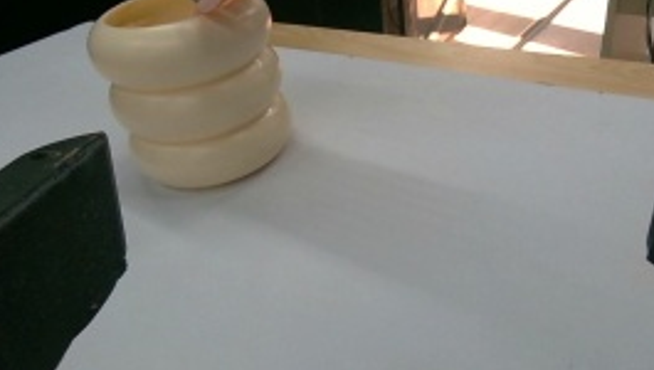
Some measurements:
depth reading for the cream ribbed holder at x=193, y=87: 28.6 cm
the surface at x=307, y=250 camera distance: 26.5 cm
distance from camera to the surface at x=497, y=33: 231.1 cm
